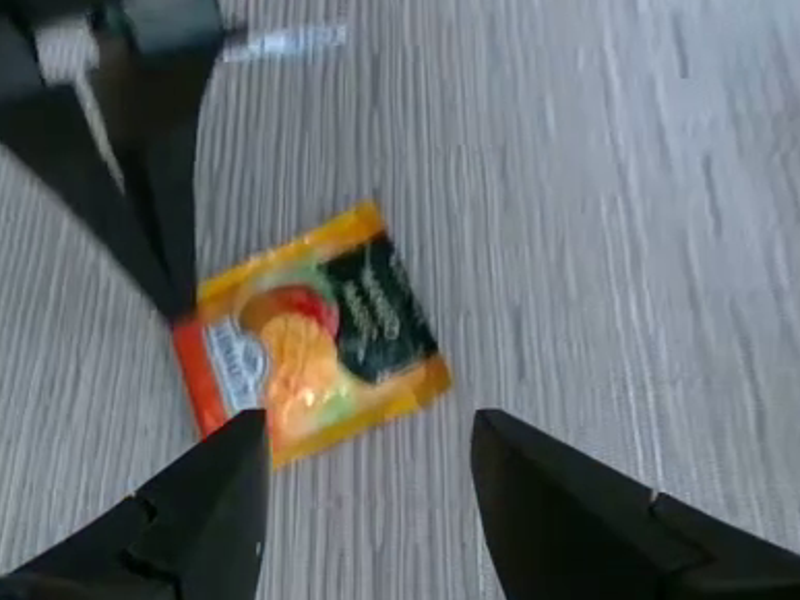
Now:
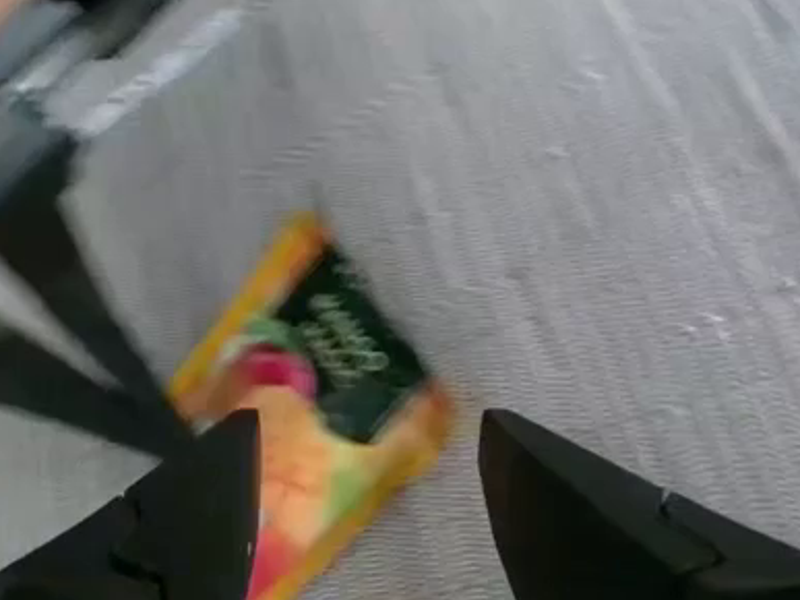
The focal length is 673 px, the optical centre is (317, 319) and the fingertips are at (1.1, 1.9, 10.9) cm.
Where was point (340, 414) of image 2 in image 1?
[352, 355]
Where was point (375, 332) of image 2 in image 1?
[400, 308]
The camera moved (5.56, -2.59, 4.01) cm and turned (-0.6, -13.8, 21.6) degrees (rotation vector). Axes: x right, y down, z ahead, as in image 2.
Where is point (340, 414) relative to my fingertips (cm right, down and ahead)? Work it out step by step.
In image 1: (352, 355)
Lens distortion: small
Without the rotation = (352, 355) rotated by (0.6, 13.8, -21.6) degrees = (526, 302)
Parallax in x = 526 - 340 = 186 px
Pixels from centre = 526 - 317 = 209 px
Depth = (focal length · move right - pixels from centre · move ahead) / parallax = (673 · 5.56 - 209 · 4.01) / 186 = (3741.88 - 838.09) / 186 = 2903.79 / 186 = 15.6 cm
Right of the camera = (x - centre x) · depth / focal length = (340 - 317) · 15.6 / 673 = 0.5 cm
Down from the camera = (y - centre y) · depth / focal length = (414 - 319) · 15.6 / 673 = 2.2 cm
Offset = (right, down, depth) - fingertips = (0.5, 2.2, 15.6) - (1.1, 1.9, 10.9) = (-0.6, 0.3, 4.7) cm
Between the fingers? no
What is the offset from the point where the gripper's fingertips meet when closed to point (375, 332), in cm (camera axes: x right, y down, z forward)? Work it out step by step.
In image 1: (400, 308)
Lens distortion: small
Without the rotation = (400, 308) rotated by (0.6, 13.8, -21.6) degrees = (557, 237)
Parallax in x = 557 - 375 = 182 px
Pixels from centre = 557 - 317 = 240 px
Depth = (focal length · move right - pixels from centre · move ahead) / parallax = (673 · 5.56 - 240 · 4.01) / 182 = (3741.88 - 962.4) / 182 = 2779.48 / 182 = 15.3 cm
Right of the camera = (x - centre x) · depth / focal length = (375 - 317) · 15.3 / 673 = 1.3 cm
Down from the camera = (y - centre y) · depth / focal length = (332 - 319) · 15.3 / 673 = 0.3 cm
Offset = (right, down, depth) - fingertips = (1.3, 0.3, 15.3) - (1.1, 1.9, 10.9) = (0.2, -1.6, 4.4) cm
Between the fingers? no
